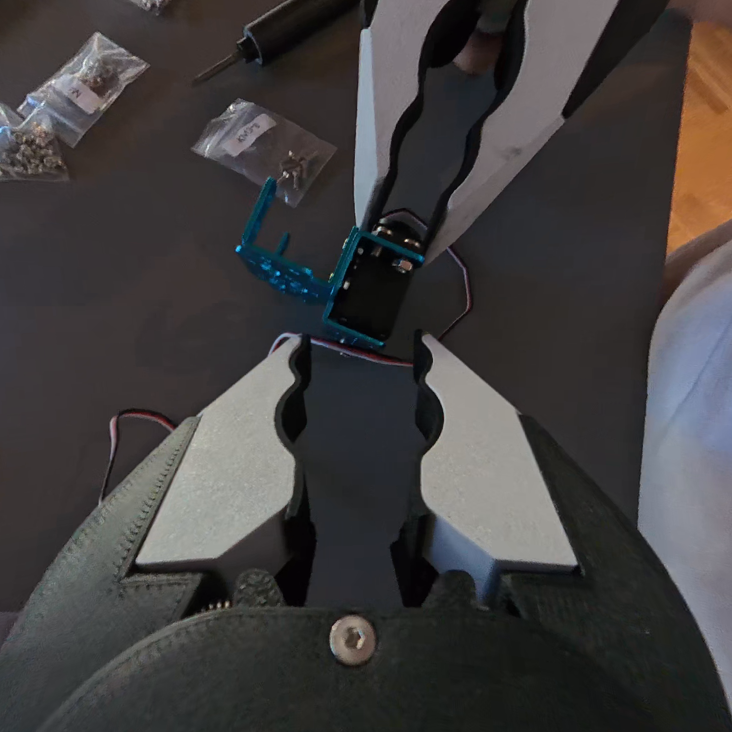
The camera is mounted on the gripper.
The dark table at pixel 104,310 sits 18.2 cm from the camera.
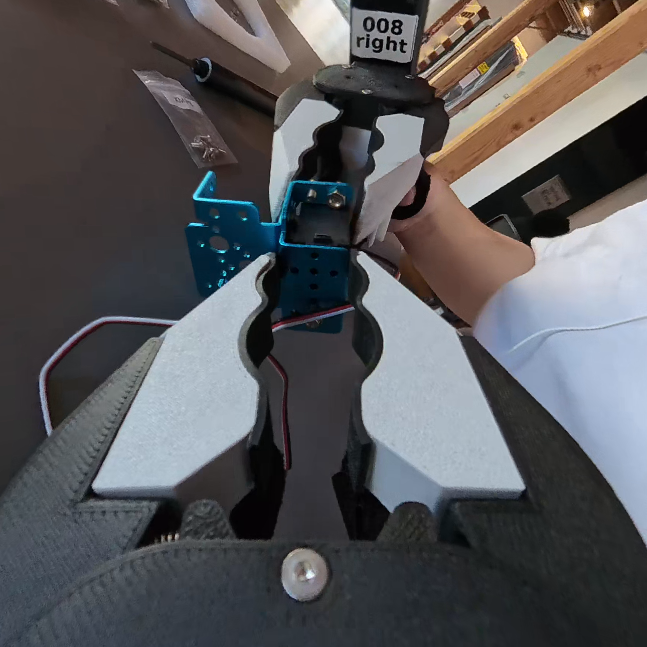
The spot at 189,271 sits 18.2 cm from the camera.
